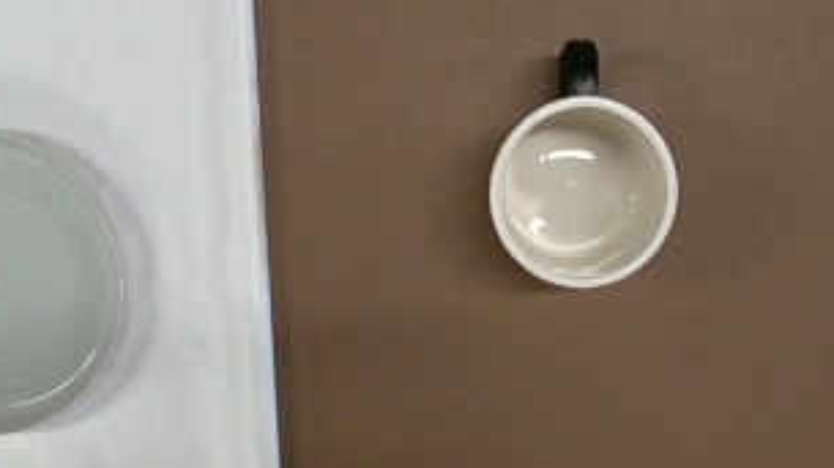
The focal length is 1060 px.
**Say right or left: which way should the mug located at 583,187 move to be centred horizontally in this photo?**
left

**Holding the camera still, in which sideways direction must the black handle located at 575,53 be moved to be centred in the image?**
left

**Which vertical direction in the frame gets the black handle located at 575,53 over to the mug located at 583,187?**
down

**Is the mug located at 583,187 narrow enough for the fingers, given they open to 4 cm?**
no

